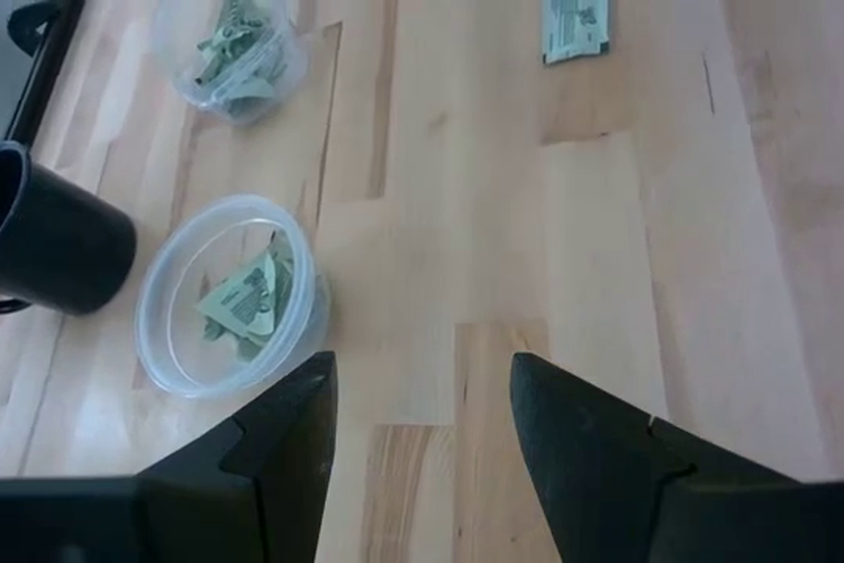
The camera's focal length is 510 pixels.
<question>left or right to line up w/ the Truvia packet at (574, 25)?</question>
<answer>right</answer>
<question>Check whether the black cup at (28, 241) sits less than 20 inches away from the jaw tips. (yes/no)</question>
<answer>yes</answer>
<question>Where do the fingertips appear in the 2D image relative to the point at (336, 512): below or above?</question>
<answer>above</answer>
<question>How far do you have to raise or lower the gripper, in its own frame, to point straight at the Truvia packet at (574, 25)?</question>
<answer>up 3.8 inches</answer>
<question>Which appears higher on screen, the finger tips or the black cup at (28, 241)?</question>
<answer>the black cup at (28, 241)</answer>
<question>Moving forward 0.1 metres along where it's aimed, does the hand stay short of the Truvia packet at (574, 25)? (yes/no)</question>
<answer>yes</answer>
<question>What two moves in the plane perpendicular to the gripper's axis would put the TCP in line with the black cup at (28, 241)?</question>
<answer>left 8.9 inches, down 0.9 inches</answer>
